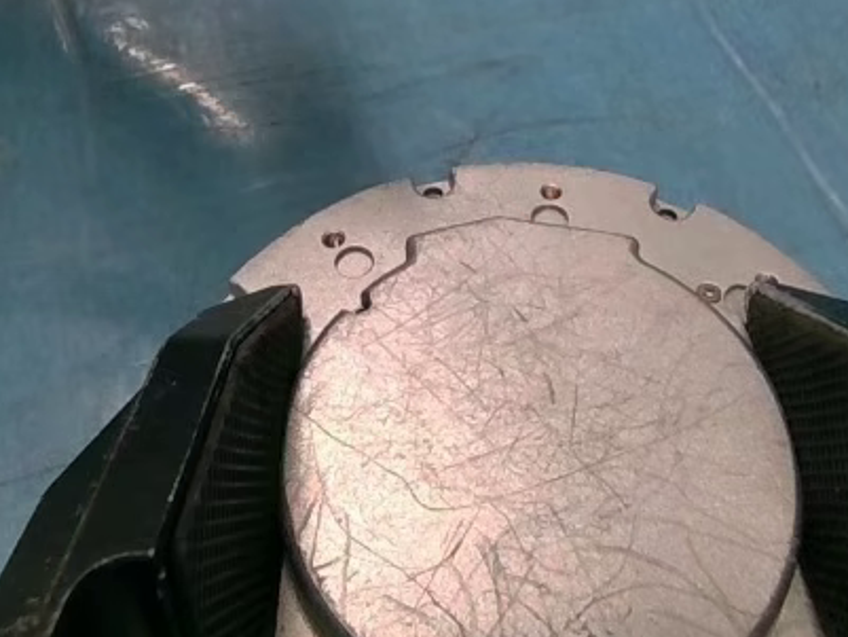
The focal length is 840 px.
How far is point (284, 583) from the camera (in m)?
0.08
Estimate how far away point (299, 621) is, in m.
0.08
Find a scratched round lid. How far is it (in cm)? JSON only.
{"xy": [540, 477], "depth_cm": 8.0}
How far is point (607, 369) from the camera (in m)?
0.09
